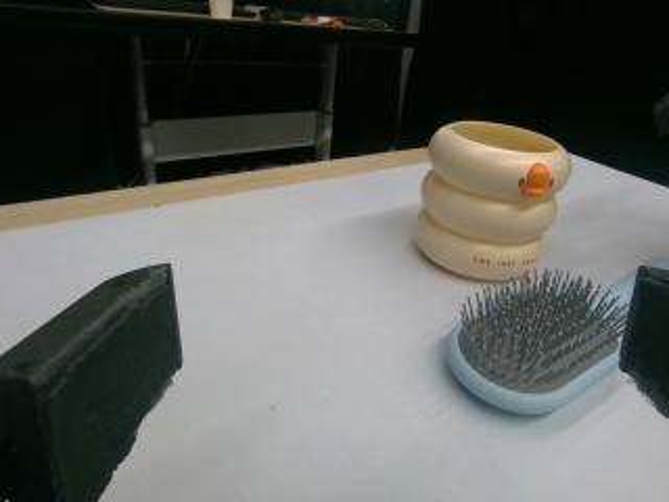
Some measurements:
- Say whether the surface at <28, 203> is located less than 32 cm from the camera that shot this. Reply YES or NO.
- NO.
- Identify the one closer to the camera: the surface at <661, 450> or the surface at <456, 164>.
- The surface at <661, 450>.
- Of the surface at <249, 49> and the surface at <5, 266>, which has the smaller depth?
- The surface at <5, 266>.
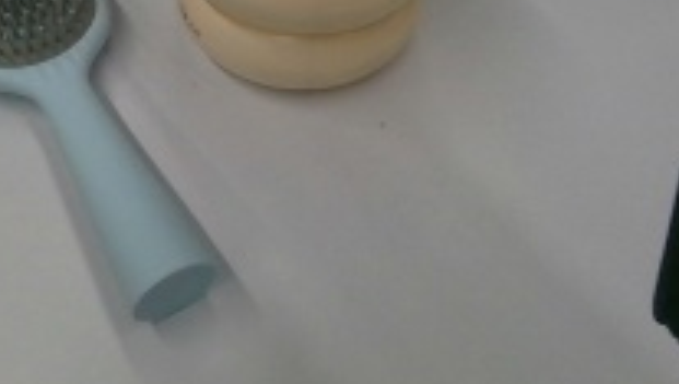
- Say whether the surface at <8, 274> is located less than 52 cm from the camera that shot this. Reply YES or NO.
- YES.
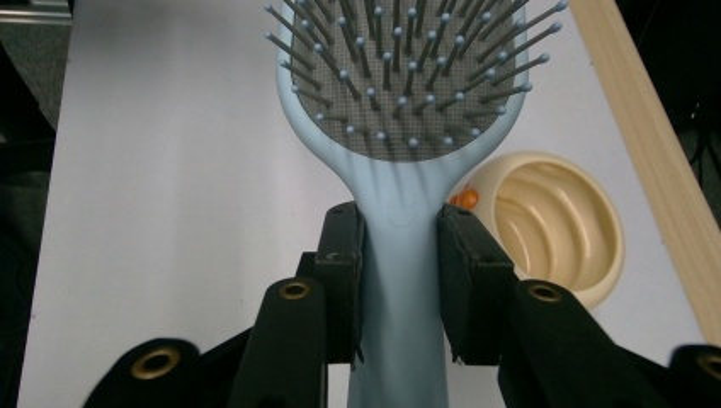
- Say whether the surface at <504, 320> is located less than 20 cm from the camera that shot this. Reply YES or NO.
- YES.
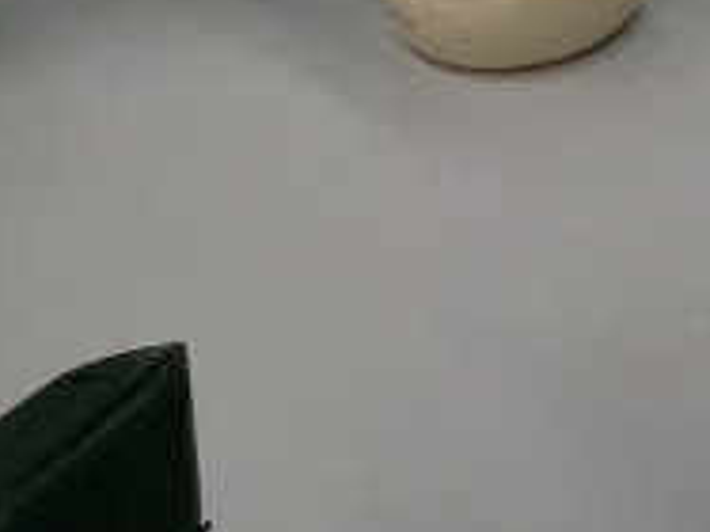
- Say whether the surface at <620, 370> is located less than 29 cm from the camera that shot this. Reply YES or NO.
- YES.
